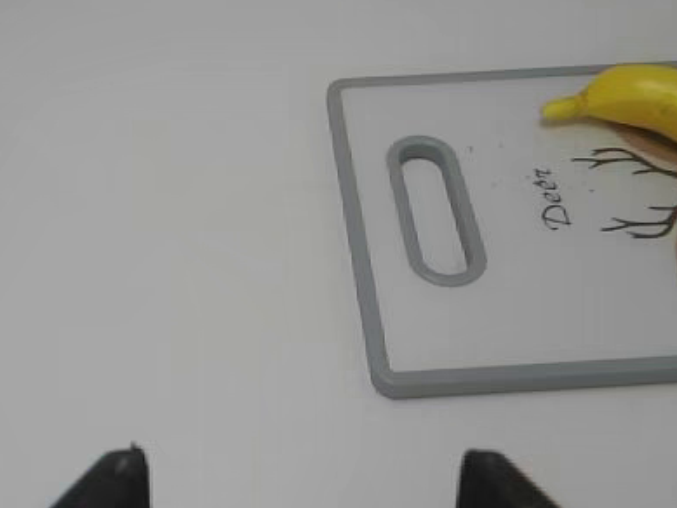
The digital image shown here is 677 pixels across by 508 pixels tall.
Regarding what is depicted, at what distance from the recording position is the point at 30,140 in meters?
0.501

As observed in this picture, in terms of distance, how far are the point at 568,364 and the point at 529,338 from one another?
0.070 feet

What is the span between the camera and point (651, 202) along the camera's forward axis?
1.561ft

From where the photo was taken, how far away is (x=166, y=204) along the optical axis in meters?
0.470

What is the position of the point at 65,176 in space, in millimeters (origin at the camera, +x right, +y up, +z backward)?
(-156, 44, -482)

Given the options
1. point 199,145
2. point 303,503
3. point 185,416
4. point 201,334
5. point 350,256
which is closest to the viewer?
point 303,503

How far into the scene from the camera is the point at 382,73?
552 mm

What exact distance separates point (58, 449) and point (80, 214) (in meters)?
0.144

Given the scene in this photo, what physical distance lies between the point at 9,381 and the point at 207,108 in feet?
0.702

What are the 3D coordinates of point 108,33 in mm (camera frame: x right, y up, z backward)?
(-154, 147, -572)

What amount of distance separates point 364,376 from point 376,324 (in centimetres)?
2.8

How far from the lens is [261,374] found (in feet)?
1.309

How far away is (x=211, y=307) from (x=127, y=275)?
4.9cm

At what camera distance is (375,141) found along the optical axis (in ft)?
1.650

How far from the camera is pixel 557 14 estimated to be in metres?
0.600

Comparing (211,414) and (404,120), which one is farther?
(404,120)

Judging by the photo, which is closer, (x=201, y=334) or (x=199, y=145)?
(x=201, y=334)

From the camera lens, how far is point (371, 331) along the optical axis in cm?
41.2

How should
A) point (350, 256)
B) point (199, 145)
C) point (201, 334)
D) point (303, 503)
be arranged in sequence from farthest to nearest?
point (199, 145) → point (350, 256) → point (201, 334) → point (303, 503)

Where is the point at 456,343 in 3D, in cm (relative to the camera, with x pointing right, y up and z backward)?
(5.6, -4.3, -40.9)

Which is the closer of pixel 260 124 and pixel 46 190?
pixel 46 190

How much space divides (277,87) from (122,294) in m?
0.183

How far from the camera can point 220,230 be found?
459 mm
